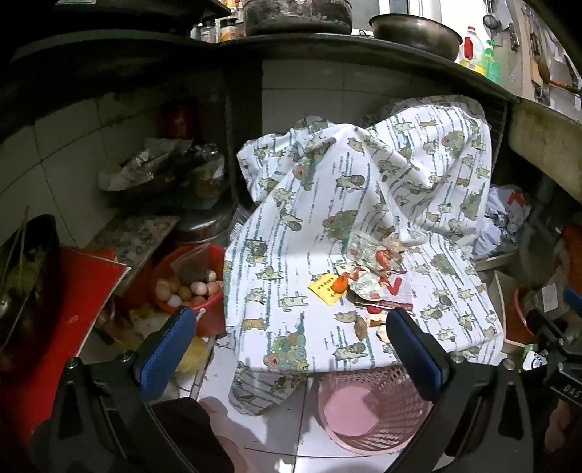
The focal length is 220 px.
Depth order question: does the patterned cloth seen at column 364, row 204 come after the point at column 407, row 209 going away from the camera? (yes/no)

No

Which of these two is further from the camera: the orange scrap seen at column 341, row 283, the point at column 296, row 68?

point at column 296, row 68

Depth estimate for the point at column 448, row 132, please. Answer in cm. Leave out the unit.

36.5

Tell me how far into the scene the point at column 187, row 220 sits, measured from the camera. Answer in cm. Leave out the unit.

60.6

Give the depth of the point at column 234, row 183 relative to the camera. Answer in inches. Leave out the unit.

24.2

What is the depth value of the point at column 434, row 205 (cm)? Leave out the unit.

48.5

